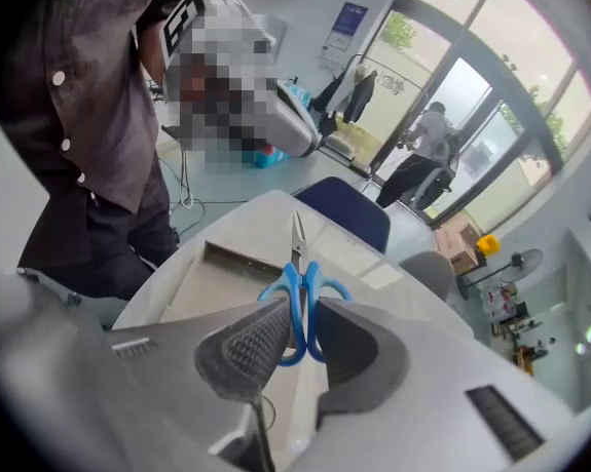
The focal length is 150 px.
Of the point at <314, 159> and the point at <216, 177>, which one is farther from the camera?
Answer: The point at <314, 159> sits farther back.
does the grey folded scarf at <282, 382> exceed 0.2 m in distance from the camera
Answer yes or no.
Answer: The camera can't see the grey folded scarf from here.
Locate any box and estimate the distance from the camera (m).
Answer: <219, 273>, 0.297 m
